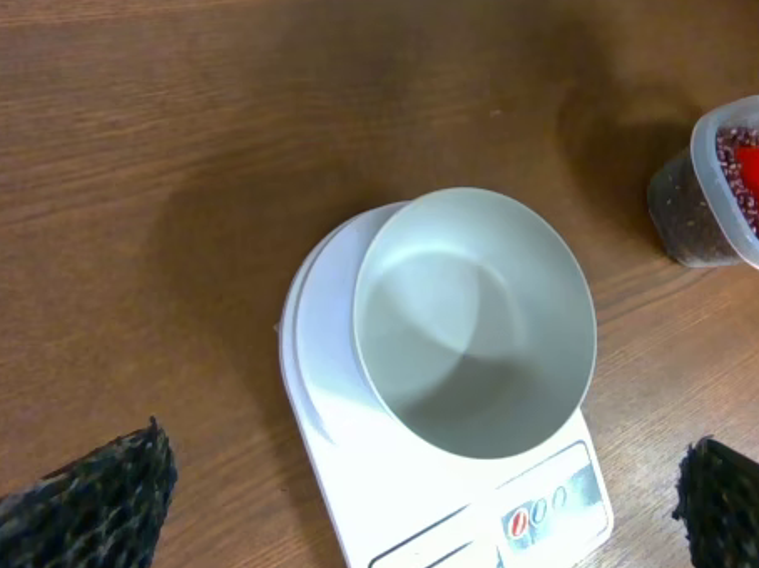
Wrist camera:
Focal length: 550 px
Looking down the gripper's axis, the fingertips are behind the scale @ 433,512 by 120 mm.
